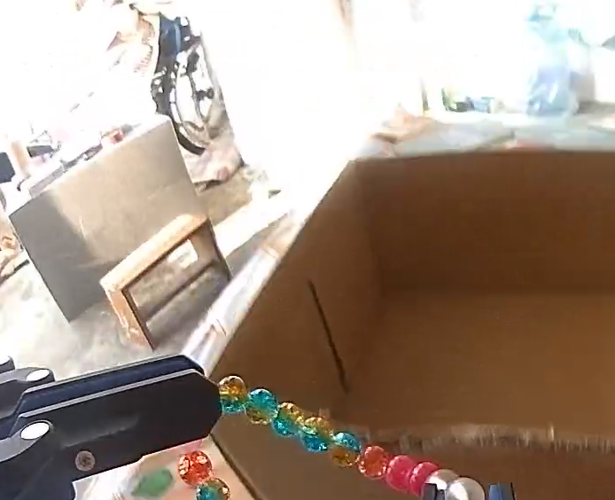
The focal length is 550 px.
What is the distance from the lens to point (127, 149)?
135.2 cm

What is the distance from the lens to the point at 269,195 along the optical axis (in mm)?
1677

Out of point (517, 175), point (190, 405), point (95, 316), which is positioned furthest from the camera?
point (95, 316)

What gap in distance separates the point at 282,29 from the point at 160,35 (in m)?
0.416

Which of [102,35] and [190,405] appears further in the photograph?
[102,35]

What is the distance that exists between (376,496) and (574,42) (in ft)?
6.357

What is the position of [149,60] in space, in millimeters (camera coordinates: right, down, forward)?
(-564, -645, 1725)

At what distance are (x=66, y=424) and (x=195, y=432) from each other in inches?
1.22

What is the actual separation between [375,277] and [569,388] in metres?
0.135

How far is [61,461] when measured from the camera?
0.343 feet

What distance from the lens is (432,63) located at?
76.27 inches

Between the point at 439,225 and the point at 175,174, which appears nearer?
the point at 439,225

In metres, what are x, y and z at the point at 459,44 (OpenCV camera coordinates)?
(0.499, -0.771, 1.858)

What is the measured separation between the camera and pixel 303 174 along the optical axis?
5.527 feet

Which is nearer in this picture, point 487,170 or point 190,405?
point 190,405

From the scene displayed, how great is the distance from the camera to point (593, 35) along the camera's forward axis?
1.622 m

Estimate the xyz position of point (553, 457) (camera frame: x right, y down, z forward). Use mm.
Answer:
(69, 59, 136)

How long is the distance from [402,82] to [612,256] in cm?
171.9

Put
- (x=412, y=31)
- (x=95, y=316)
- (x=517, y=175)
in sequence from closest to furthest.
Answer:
(x=517, y=175), (x=95, y=316), (x=412, y=31)

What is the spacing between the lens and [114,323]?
1354 mm

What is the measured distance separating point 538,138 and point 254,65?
51.53 inches

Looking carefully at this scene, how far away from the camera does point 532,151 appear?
0.881 feet

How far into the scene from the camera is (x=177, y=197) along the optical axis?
1480 millimetres
